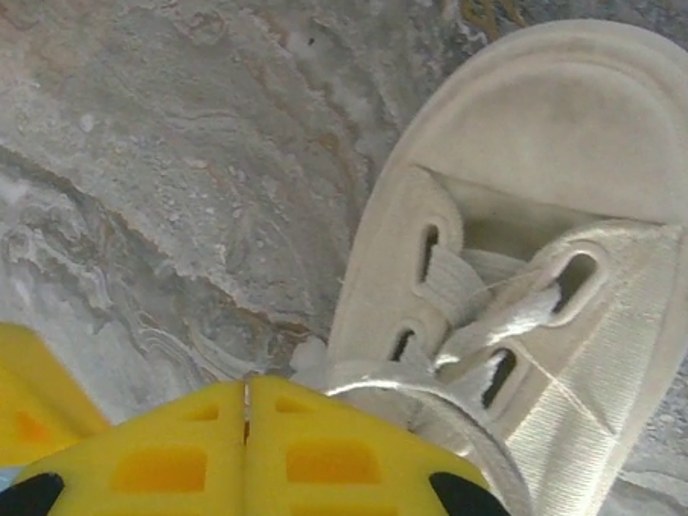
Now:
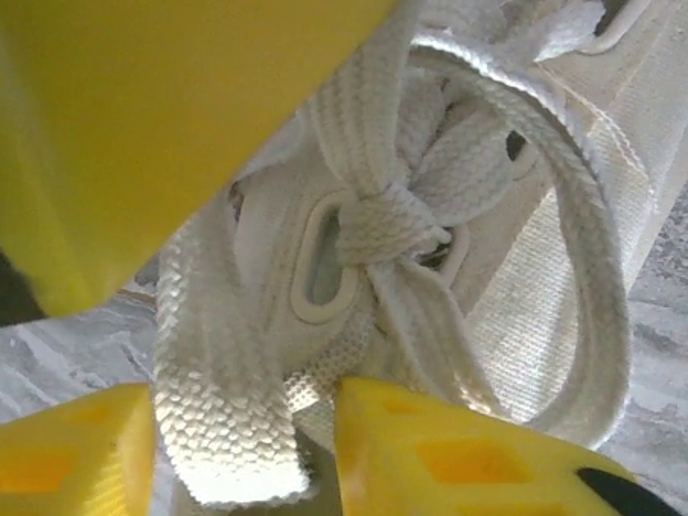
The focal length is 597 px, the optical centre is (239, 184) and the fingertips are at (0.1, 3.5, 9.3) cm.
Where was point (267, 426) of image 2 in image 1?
out of view
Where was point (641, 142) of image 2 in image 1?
[595, 395]
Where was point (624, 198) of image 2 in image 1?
[582, 438]
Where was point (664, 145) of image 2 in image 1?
[618, 395]
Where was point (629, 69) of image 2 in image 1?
[580, 340]
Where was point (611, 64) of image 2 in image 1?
[566, 336]
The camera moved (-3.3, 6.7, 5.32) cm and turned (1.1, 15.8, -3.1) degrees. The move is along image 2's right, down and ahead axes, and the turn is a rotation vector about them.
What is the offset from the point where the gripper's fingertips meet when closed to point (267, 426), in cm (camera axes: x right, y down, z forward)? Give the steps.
In image 1: out of view, so can't triangulate
Depth by eye ≈ 8.1 cm
Right of the camera = (x - centre x) · depth / focal length = (267 - 239) · 8.1 / 597 = 0.4 cm
Down from the camera = (y - centre y) · depth / focal length = (426 - 184) · 8.1 / 597 = 3.3 cm
From the fingertips = (right, down, depth) - fingertips = (0.4, 3.3, 8.1) - (0.1, 3.5, 9.3) = (0.3, -0.2, -1.2) cm
Between the fingers? yes
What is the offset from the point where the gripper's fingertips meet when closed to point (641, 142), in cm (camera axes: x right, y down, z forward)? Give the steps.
In image 1: (595, 395)
Lens distortion: small
Without the rotation = (595, 395) rotated by (-1.1, -15.8, 3.1) degrees = (390, 397)
Disparity in y = 397 - 142 = 255 px
Pixels from centre = 397 - 184 = 213 px
Depth = (focal length · move down - pixels from centre · move ahead) / disparity = (597 · 6.7 - 213 · 5.32) / 255 = (3999.9 - 1133.16) / 255 = 2866.74 / 255 = 11.2 cm
Right of the camera = (x - centre x) · depth / focal length = (641 - 239) · 11.2 / 597 = 7.5 cm
Down from the camera = (y - centre y) · depth / focal length = (142 - 184) · 11.2 / 597 = -0.8 cm
From the fingertips = (right, down, depth) - fingertips = (7.5, -0.8, 11.2) - (0.1, 3.5, 9.3) = (7.4, -4.3, 1.9) cm
Between the fingers? no
